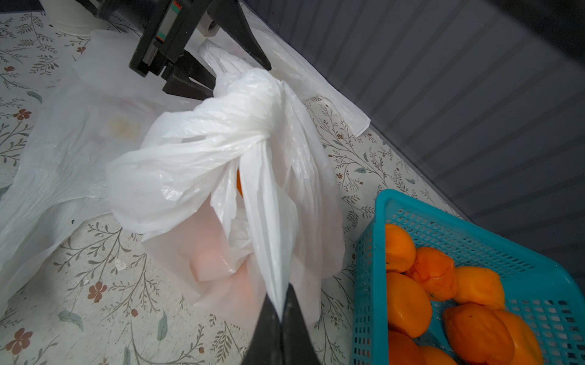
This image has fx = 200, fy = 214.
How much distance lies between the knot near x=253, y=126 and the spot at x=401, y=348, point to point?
Roughly 28.6 centimetres
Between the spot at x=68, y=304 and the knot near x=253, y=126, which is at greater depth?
The spot at x=68, y=304
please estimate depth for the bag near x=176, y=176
Roughly 11.0 centimetres
